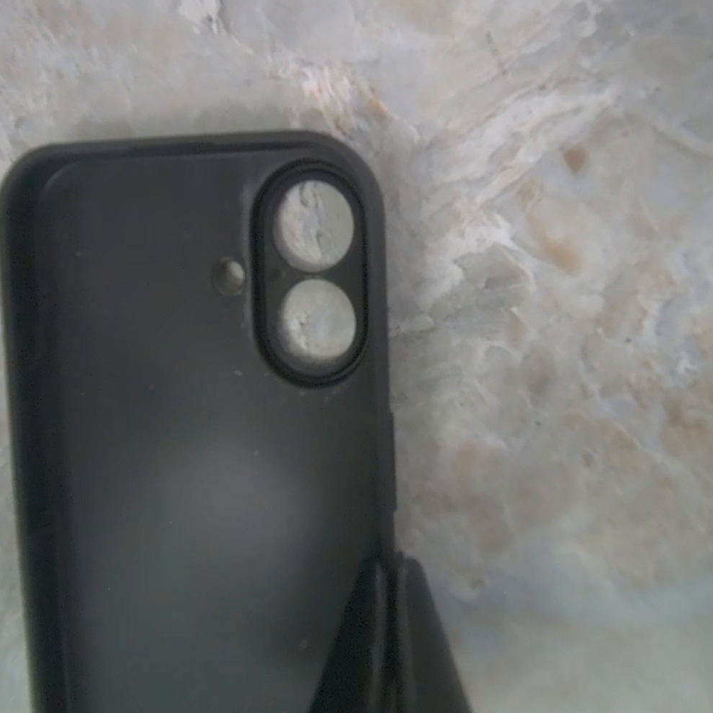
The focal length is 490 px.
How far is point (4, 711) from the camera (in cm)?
11.0
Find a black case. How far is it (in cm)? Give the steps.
Location: (184, 476)
Opposite edges: (13, 464), (393, 432)
Size in pixels = √((393 - 13)² + (464 - 432)²) = 381 px
Real size ≈ 8.1 cm
Depth = focal length × real size / size in pixels = 490 × 8.1 / 381 = 10.4 cm
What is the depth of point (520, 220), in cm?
9.5
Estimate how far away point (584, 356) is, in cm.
9.6
